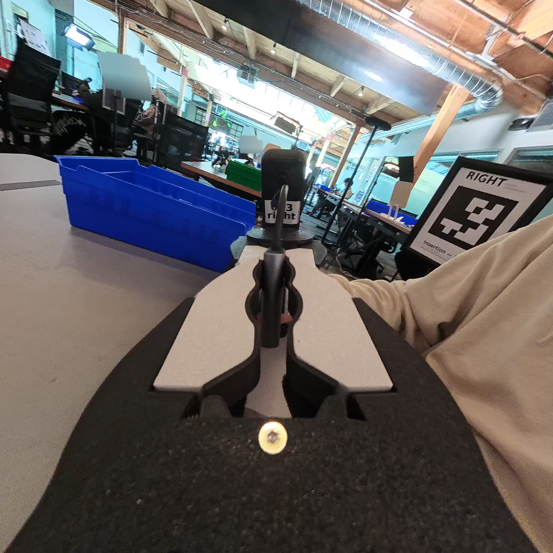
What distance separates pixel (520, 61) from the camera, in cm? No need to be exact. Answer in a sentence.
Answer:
Along the camera's viewing axis, pixel (520, 61) is 295 cm out.
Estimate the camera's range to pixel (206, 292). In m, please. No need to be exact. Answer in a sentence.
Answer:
The camera sees pixel (206, 292) at a depth of 0.10 m.
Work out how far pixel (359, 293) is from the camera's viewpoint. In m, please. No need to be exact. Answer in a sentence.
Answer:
Along the camera's viewing axis, pixel (359, 293) is 0.40 m out.
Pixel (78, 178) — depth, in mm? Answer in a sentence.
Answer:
Pixel (78, 178) has a depth from the camera of 334 mm.
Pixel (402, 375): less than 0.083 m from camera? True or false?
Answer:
true
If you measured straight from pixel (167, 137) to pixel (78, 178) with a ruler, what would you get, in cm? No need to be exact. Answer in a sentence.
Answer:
The vector from pixel (167, 137) to pixel (78, 178) has a length of 263 cm.
